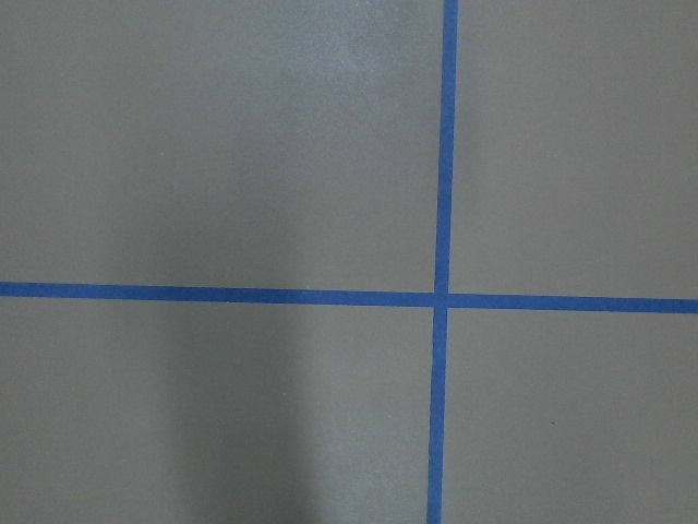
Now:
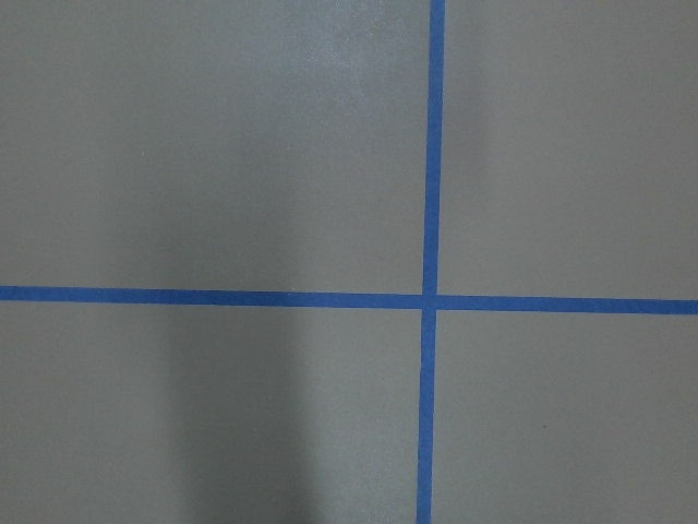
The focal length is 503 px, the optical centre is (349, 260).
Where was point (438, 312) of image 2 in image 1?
[450, 310]
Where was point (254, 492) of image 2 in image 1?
[266, 487]
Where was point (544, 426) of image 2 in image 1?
[553, 423]
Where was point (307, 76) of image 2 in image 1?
[323, 80]
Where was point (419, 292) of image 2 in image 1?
[430, 290]
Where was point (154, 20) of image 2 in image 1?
[176, 23]
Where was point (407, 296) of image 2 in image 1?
[418, 294]
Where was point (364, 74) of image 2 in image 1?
[379, 78]
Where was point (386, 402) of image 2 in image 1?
[398, 398]
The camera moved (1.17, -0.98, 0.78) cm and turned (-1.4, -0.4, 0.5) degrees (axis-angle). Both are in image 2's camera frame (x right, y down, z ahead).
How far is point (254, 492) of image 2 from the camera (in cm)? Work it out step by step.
In image 1: (266, 487)
Lens distortion: small
Corrected for the turn = (266, 487) rotated by (1.4, 0.4, -0.5) degrees = (272, 473)
Shift in y = 473 - 492 = -19 px
Pixels from centre = 473 - 260 = 213 px
Depth = (focal length * move down - pixels from centre * move ahead) / shift = (503 * (-0.98) - 213 * 0.78) / (-19) = (-492.94 - 166.14) / (-19) = -659.08 / (-19) = 34.7 cm
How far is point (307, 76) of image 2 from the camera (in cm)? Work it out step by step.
In image 1: (323, 80)
Lens distortion: small
Corrected for the turn = (323, 80) rotated by (1.4, 0.4, -0.5) degrees = (325, 66)
Shift in x = 325 - 307 = 18 px
Pixels from centre = 325 - 349 = -24 px
Depth = (focal length * move right - pixels from centre * move ahead) / shift = (503 * 1.17 - (-24) * 0.78) / 18 = (588.51 - (-18.72)) / 18 = 607.23 / 18 = 33.7 cm
